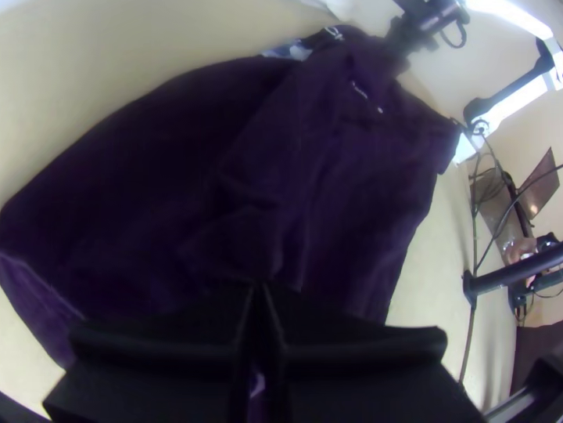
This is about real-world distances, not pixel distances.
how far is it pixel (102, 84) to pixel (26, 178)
about 99 mm
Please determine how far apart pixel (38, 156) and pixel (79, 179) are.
about 42 mm
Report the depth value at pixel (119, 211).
about 135 mm
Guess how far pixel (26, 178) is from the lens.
about 113 mm
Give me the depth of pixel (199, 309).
about 64 mm
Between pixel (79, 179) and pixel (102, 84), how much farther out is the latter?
about 36 mm
